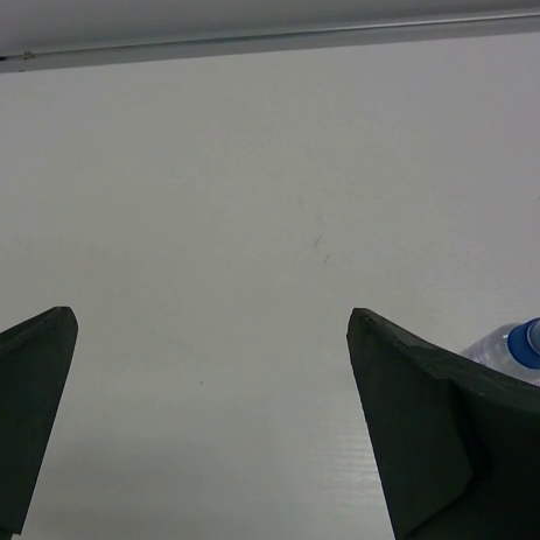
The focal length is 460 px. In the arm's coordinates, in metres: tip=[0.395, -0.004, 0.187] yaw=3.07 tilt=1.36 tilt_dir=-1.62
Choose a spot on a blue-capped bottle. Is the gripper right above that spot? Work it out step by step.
Blue-capped bottle: pixel (523, 350)
Spot straight below the gripper: (249, 411)
Offset right in the picture ≈ 0.139 m
Offset up in the picture ≈ 0.009 m
Picture right, in the arm's axes = (cos(yaw), sin(yaw)) = (cos(3.07), sin(3.07)) = (-0.997, 0.072)
Picture up, in the arm's axes = (-sin(yaw), cos(yaw)) = (-0.072, -0.997)
Move = offset right × picture right + offset up × picture up = 0.139 × (-0.997, 0.072) + 0.009 × (-0.072, -0.997) = (-0.139, 0.001) m
Target = tip + move = (0.395, -0.004) + (-0.139, 0.001) = (0.256, -0.003) m
Length of the move = √((-0.139)² + 0.001²) = 0.139 m
Lined up (within 0.02 m)? 0.139 ≥ 0.02, so no
